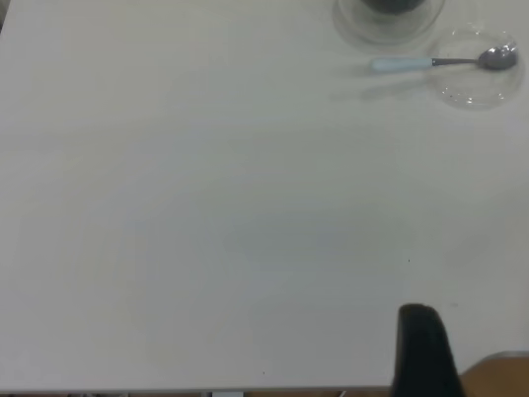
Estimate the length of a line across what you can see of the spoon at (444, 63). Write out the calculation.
Actual size ~ 13.2 cm
Edge pixels: (373, 71), (517, 56)
Size in the image = sqrt((517 - 373)**2 + (71 - 56)**2) = 145 px
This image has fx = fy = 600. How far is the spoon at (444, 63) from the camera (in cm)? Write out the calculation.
Depth = focal length * actual size / size in the image = 600 * 13.2 / 145 = 54.6 cm
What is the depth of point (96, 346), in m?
0.455
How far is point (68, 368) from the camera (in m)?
0.448
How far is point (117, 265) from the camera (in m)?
0.481
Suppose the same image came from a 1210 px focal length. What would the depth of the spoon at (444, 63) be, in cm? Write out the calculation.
Depth = focal length * actual size / size in the image = 1210 * 13.2 / 145 = 110.2 cm
